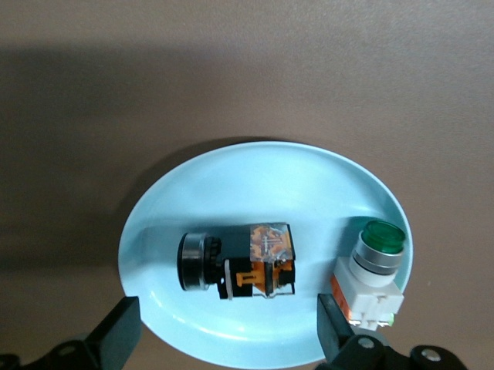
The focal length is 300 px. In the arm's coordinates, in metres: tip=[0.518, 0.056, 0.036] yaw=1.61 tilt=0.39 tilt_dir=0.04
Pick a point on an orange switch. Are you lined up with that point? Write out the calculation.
Orange switch: pixel (238, 260)
Spot straight below the gripper: (231, 295)
Offset right in the picture: about 0.005 m
Offset up in the picture: about 0.022 m
Picture right, in the arm's axes = (cos(yaw), sin(yaw)) = (cos(1.61), sin(1.61)) = (-0.039, 0.999)
Picture up, in the arm's axes = (-sin(yaw), cos(yaw)) = (-0.999, -0.039)
Move = offset right * picture right + offset up * picture up = 0.005 * (-0.039, 0.999) + 0.022 * (-0.999, -0.039) = (-0.022, 0.004) m
Goal = tip + move = (0.518, 0.056) + (-0.022, 0.004) = (0.496, 0.060) m
Distance to move = sqrt((-0.022)^2 + 0.004^2) = 0.022 m
Lined up (within 0.02 m)? 0.022 >= 0.02, so no
